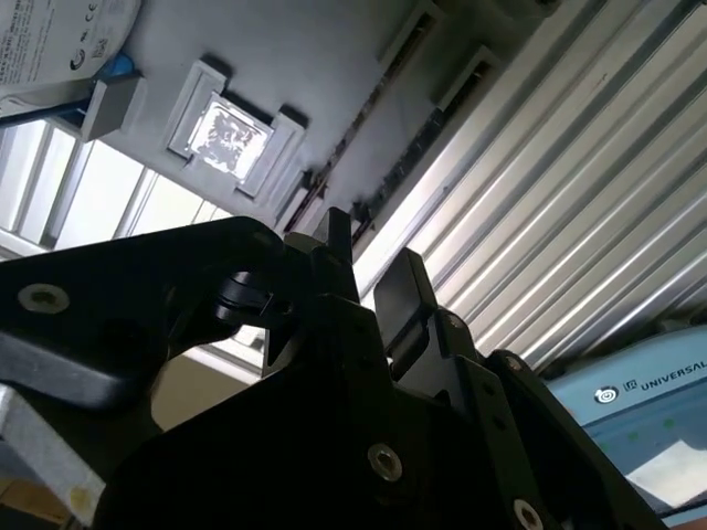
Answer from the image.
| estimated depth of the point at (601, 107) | 250 mm. |
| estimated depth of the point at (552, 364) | 347 mm. |
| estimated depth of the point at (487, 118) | 252 mm. |
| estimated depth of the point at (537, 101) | 248 mm. |
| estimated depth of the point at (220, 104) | 230 mm. |
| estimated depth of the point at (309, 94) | 237 mm. |
